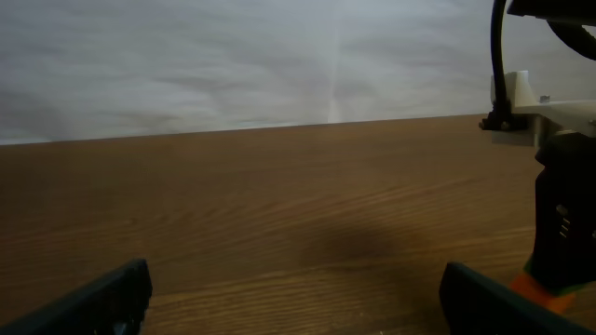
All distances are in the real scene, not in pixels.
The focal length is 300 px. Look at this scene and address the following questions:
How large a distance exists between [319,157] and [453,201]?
0.735 ft

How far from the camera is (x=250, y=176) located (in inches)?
18.94

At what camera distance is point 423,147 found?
1.957ft

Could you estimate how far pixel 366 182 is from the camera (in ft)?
1.560

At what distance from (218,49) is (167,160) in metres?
0.222

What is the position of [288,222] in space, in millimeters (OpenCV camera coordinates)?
(-4, 70, 388)

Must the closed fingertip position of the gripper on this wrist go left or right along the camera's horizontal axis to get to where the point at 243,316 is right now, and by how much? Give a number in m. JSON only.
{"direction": "left", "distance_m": 0.044}

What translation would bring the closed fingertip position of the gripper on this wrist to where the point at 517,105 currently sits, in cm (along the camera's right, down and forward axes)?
(15.8, -8.0, 11.3)

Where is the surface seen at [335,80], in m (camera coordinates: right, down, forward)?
(0.094, -0.186, 0.640)

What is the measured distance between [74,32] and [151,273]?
0.421m

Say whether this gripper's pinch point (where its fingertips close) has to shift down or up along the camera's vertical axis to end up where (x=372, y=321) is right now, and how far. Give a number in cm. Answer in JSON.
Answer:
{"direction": "down", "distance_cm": 10.4}

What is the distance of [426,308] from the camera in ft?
0.929

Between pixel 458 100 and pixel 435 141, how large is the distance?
205 millimetres

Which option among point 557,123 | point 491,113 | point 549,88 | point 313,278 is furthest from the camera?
point 549,88

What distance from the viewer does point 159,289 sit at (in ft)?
0.968

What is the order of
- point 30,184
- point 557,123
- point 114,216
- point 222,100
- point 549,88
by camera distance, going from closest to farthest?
1. point 557,123
2. point 114,216
3. point 30,184
4. point 222,100
5. point 549,88

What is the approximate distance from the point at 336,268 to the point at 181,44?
0.457 m

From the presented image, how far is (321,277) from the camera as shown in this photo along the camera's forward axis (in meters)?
0.314

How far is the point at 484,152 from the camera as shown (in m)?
0.584

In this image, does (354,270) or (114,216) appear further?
(114,216)

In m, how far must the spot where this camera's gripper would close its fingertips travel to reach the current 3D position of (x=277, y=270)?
0.236

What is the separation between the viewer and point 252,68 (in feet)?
1.923

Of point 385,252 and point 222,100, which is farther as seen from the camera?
point 222,100

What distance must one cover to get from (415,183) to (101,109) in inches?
22.37

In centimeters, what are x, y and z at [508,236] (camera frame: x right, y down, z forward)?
(27.4, 8.6, 37.6)

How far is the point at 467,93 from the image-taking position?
29.16 inches

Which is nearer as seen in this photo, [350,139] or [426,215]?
[426,215]
